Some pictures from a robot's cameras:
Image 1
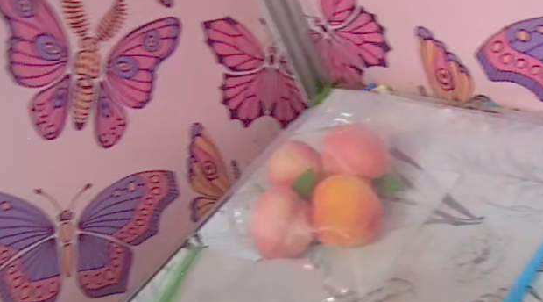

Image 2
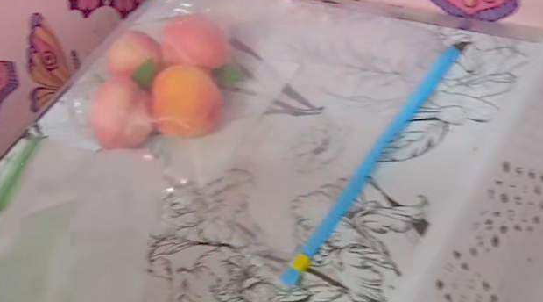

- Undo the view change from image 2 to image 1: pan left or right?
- Right
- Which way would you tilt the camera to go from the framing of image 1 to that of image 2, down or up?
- Down
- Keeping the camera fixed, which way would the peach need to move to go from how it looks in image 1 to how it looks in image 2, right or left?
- Left
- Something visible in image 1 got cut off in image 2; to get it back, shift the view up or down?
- Up
